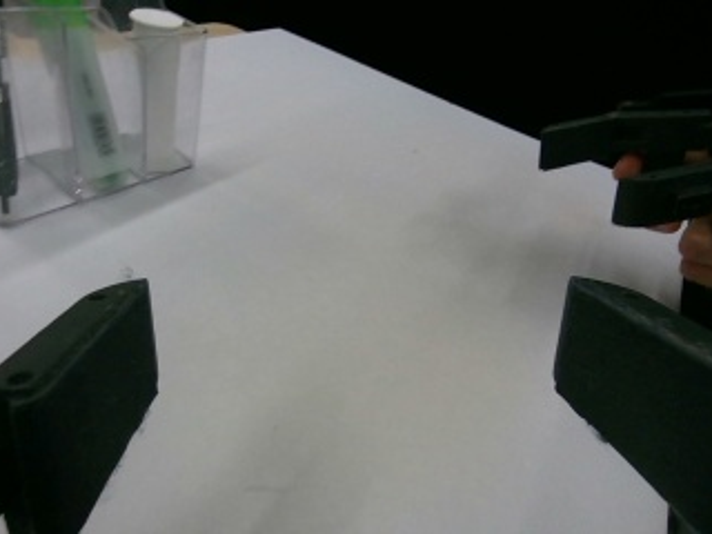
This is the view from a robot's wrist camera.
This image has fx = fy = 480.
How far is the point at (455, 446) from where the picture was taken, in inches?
roughly 8.1 in
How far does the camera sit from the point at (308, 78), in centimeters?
roughly 50.7 cm
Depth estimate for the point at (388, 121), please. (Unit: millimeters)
roughly 470 mm
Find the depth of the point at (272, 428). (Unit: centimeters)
roughly 18.6 cm
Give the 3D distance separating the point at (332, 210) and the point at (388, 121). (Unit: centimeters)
roughly 18.8 cm
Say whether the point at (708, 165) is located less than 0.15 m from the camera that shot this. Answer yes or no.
no
